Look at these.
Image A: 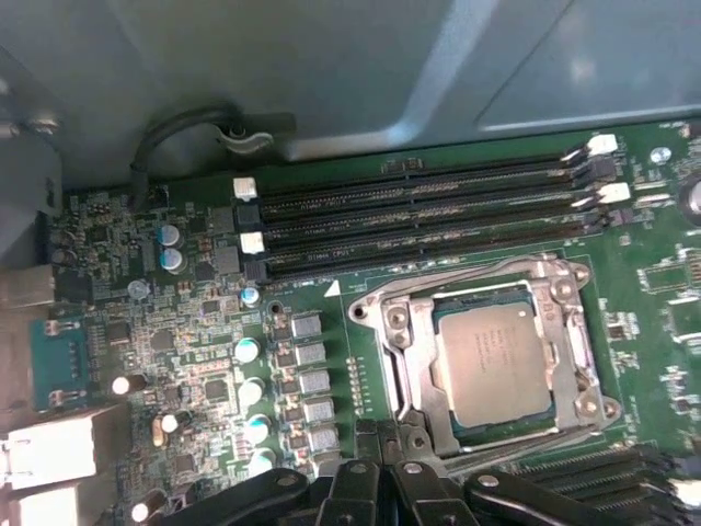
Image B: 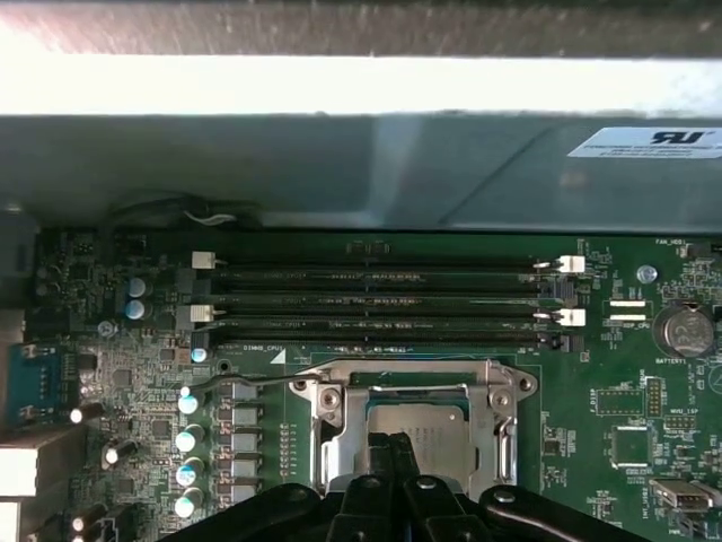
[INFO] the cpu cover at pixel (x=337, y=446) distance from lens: 18cm.
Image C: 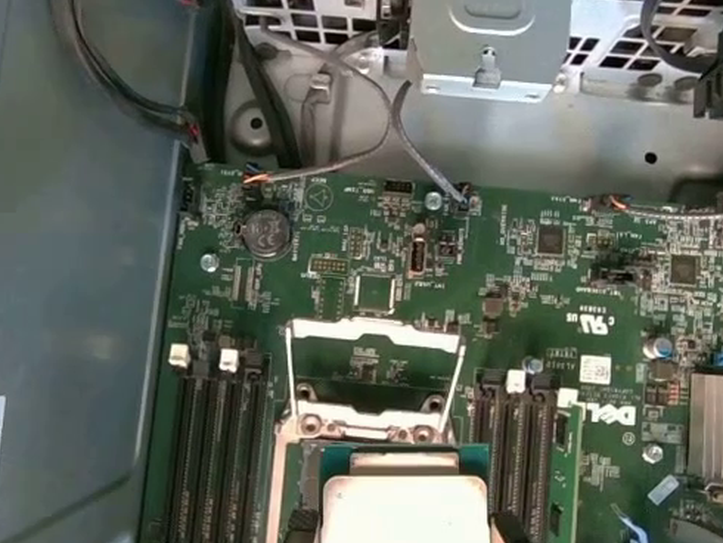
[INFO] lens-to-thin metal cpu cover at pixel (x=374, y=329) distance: 24cm.
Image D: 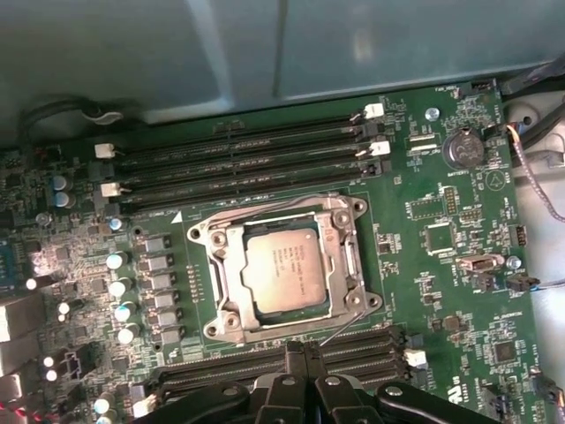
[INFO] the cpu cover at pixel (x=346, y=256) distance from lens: 20cm.
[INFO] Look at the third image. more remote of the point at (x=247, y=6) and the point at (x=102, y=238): The point at (x=247, y=6).
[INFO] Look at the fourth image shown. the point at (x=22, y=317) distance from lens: 18cm.
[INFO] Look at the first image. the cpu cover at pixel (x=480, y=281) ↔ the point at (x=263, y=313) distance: 9cm.
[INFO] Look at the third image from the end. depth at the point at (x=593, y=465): 19cm.
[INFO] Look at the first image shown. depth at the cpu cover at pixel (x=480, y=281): 17cm.
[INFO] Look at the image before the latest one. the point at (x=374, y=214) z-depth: 26cm.
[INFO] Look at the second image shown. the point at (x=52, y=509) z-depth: 17cm.
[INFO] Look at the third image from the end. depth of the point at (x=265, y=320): 19cm.
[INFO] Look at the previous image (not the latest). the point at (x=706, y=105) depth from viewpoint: 21cm.
